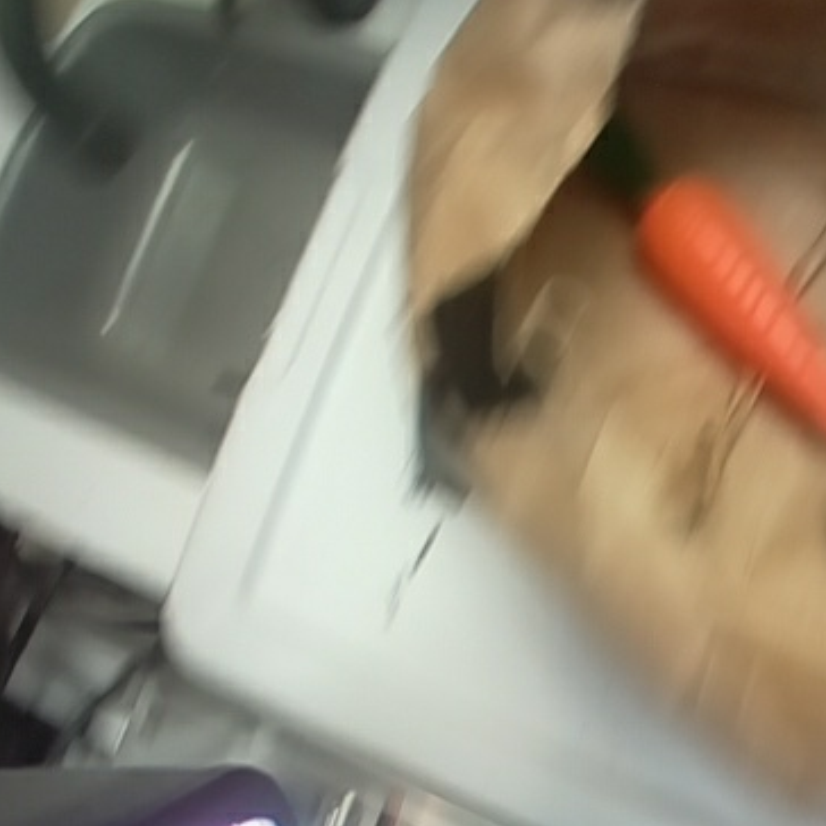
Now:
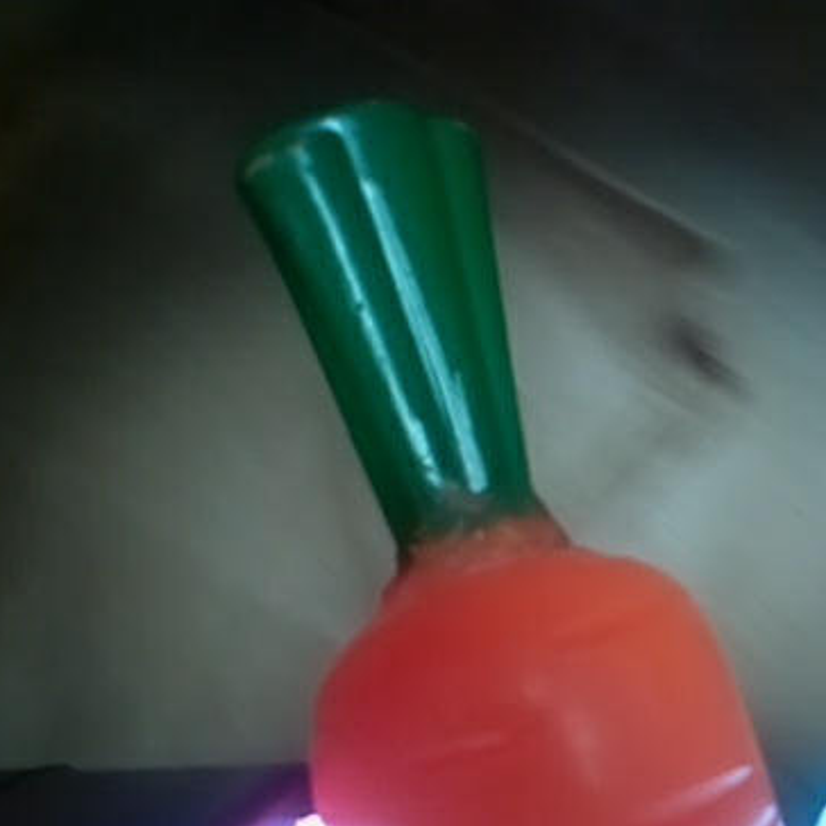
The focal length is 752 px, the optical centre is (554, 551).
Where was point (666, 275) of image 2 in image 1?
out of view
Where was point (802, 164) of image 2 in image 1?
out of view
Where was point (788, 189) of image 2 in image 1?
out of view
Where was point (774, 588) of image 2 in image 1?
out of view
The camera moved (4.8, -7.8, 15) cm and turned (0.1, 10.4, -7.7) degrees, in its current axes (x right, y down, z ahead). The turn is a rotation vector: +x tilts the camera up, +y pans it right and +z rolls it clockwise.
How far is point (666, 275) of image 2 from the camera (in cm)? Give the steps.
Match in image 1: out of view, so can't triangulate
Estimated depth ≈ 10.9 cm
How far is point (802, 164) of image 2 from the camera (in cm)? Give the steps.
Match in image 1: out of view, so can't triangulate
Estimated depth ≈ 10.9 cm
